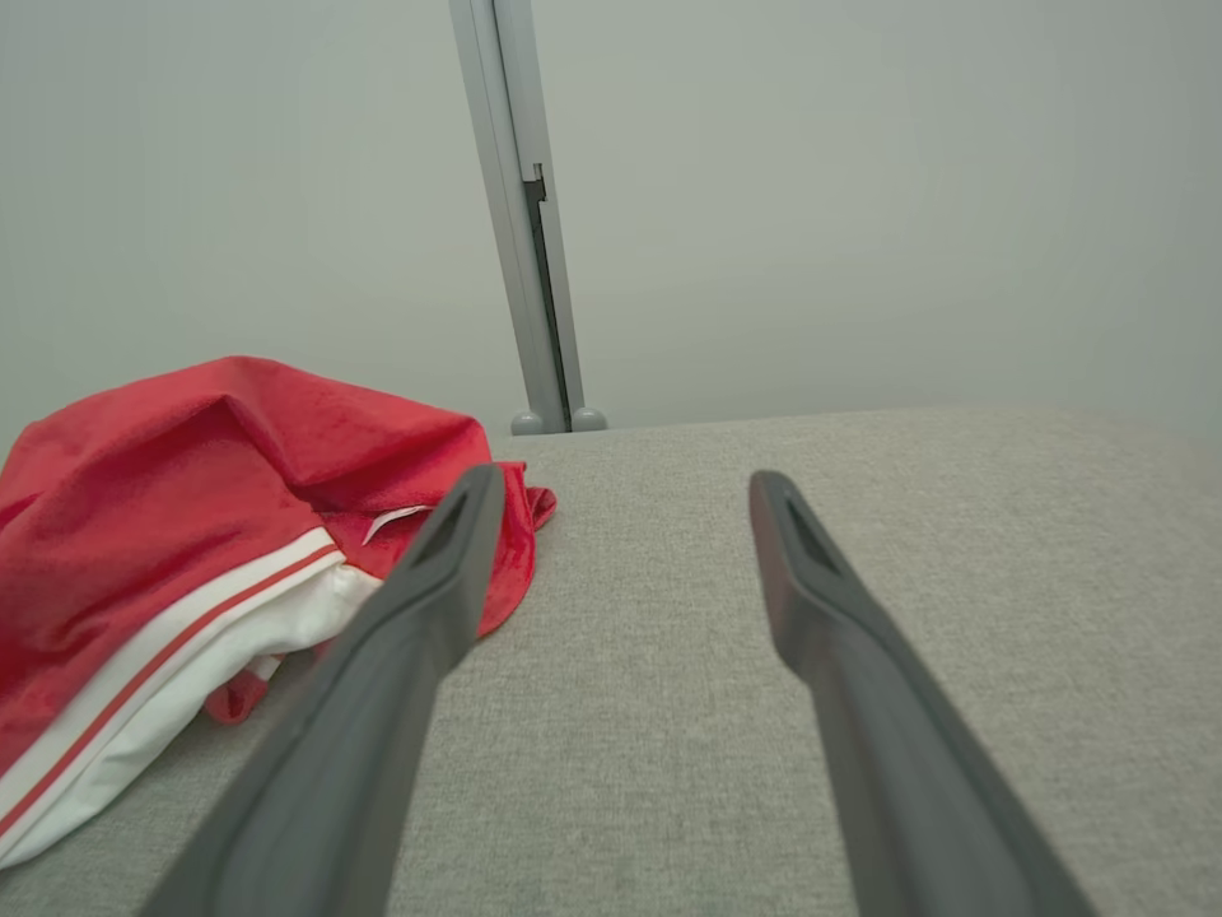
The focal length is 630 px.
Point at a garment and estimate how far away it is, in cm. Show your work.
Location: (167, 561)
Endpoints: (6, 461), (239, 721)
Apparent span = √((239 - 6)² + (721 - 461)²) = 349 px
Physical span ≈ 11.8 cm
Distance from the camera = focal length · physical span / apparent span = 630 · 11.8 / 349 = 21.3 cm
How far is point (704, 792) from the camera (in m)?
0.183
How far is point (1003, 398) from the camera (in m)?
0.666
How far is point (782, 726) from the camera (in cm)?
20.0
